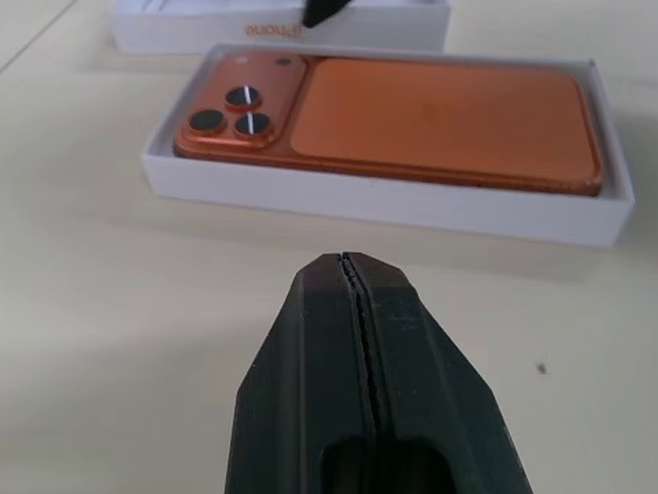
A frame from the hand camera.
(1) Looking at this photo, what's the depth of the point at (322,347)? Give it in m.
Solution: 0.068 metres.
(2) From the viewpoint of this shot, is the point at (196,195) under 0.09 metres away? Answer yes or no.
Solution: No
